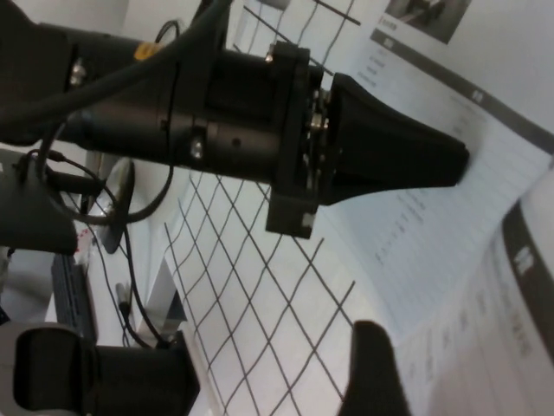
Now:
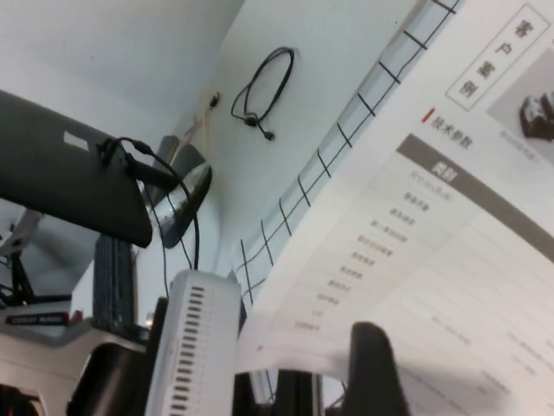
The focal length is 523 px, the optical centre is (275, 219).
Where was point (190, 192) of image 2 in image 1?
[115, 192]
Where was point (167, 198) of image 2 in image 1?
[96, 203]
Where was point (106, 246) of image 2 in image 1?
[59, 269]
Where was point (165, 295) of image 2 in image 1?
[111, 298]
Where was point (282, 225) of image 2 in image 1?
[195, 196]
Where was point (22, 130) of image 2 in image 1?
out of view
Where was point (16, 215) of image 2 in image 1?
out of view
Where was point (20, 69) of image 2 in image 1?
out of view
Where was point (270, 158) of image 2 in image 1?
hidden
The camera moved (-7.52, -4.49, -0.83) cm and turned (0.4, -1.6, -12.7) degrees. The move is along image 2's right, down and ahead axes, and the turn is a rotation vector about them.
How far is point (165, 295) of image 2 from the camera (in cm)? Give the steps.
Match in image 1: (111, 298)
Lens distortion: small
With the camera's turn undone = (111, 298) rotated by (-0.4, 1.6, 12.7) degrees = (113, 265)
Disparity in x = 113 - 165 = -52 px
Pixels from centre = 113 - 275 = -162 px
Depth = (focal length * move right - pixels from centre * move ahead) / disparity = (523 * (-7.52) - (-162) * (-0.83)) / (-52) = (-3932.96 - 134.46) / (-52) = -4067.42 / (-52) = 78.2 cm
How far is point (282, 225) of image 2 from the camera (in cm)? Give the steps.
Match in image 1: (195, 196)
Lens distortion: small
With the camera's turn undone = (195, 196) rotated by (-0.4, 1.6, 12.7) degrees = (216, 184)
Disparity in x = 216 - 282 = -66 px
Pixels from centre = 216 - 275 = -59 px
Depth = (focal length * move right - pixels from centre * move ahead) / disparity = (523 * (-7.52) - (-59) * (-0.83)) / (-66) = (-3932.96 - 48.97) / (-66) = -3981.93 / (-66) = 60.3 cm
